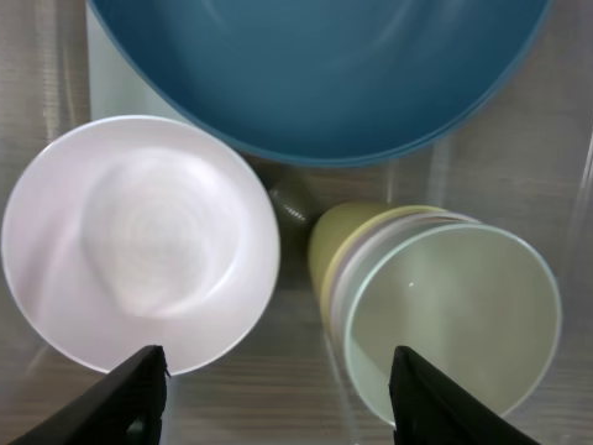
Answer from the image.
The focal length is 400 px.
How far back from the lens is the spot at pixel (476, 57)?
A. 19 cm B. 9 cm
A
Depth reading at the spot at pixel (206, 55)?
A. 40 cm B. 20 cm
B
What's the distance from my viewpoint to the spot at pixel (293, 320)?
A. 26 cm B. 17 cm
A
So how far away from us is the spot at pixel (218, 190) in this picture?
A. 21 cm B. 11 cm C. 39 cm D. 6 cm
A
